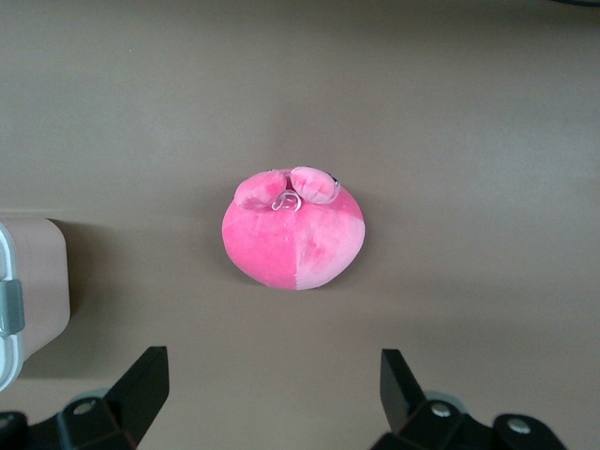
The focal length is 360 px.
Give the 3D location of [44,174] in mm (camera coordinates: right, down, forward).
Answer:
(-400, -80, 557)

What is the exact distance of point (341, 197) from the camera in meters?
0.451

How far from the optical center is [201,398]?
0.587 m

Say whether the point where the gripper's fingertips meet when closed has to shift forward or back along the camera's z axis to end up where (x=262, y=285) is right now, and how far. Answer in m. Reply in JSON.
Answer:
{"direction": "forward", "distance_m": 0.403}

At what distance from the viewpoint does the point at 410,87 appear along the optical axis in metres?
0.535

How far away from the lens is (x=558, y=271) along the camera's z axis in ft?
1.824

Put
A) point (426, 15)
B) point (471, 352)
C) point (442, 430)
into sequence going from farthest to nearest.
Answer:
point (471, 352), point (426, 15), point (442, 430)

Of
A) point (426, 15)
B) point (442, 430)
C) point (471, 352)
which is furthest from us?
point (471, 352)

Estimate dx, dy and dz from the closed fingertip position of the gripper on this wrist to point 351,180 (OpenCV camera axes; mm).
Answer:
(84, -129, 386)

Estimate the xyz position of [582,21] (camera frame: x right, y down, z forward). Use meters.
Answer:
(0.405, -0.297, 0.522)

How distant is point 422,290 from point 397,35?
38.4cm

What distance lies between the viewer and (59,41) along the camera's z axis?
538 mm

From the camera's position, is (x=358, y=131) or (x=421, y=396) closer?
(x=421, y=396)

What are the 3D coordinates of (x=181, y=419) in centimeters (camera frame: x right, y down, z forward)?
(-19.9, 31.7, 59.1)

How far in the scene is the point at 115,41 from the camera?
53.6 cm

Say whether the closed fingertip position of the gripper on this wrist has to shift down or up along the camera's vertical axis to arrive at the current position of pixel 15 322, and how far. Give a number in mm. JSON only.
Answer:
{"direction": "down", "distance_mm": 56}

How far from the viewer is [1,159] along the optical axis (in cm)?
55.6

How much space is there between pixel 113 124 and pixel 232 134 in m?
0.182

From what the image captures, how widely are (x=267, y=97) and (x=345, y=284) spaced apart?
0.307 meters

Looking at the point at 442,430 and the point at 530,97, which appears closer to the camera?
the point at 442,430

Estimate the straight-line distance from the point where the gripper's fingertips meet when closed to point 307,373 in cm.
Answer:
45.2

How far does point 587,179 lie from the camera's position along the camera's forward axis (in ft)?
1.778

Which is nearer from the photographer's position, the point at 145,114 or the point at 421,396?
the point at 421,396

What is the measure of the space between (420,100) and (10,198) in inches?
25.48

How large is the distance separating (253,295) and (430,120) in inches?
14.93

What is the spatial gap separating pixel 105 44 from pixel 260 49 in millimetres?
232

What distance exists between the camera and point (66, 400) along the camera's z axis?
1.942 ft
